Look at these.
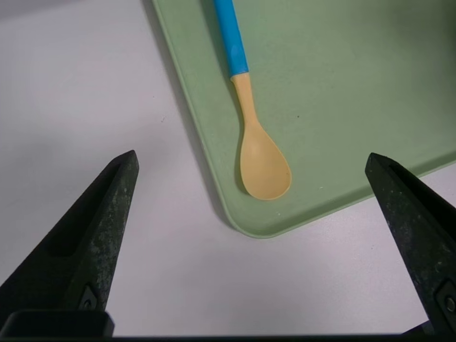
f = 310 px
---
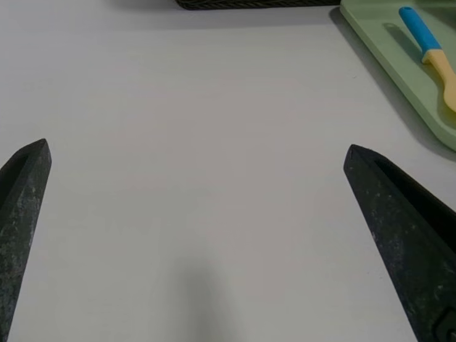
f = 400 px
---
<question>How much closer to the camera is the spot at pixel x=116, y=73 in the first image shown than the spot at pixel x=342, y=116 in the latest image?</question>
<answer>6.6 cm</answer>
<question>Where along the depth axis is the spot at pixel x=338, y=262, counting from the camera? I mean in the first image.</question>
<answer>about 27.5 cm</answer>
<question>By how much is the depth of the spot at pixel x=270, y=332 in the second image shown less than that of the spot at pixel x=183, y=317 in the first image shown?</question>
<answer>6.7 cm</answer>
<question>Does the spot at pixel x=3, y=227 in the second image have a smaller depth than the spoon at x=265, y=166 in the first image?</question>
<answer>yes</answer>
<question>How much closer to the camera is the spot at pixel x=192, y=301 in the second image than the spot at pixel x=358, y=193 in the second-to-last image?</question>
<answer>8.4 cm</answer>
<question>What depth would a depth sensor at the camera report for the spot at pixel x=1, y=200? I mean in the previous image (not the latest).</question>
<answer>about 22.7 cm</answer>
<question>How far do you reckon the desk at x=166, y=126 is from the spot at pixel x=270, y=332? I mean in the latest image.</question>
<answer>about 16.2 cm</answer>
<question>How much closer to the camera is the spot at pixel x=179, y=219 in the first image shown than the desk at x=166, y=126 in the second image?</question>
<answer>3.9 cm</answer>
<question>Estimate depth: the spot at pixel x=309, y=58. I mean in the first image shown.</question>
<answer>about 26.6 cm</answer>
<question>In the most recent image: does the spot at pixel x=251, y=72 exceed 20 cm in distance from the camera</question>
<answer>yes</answer>
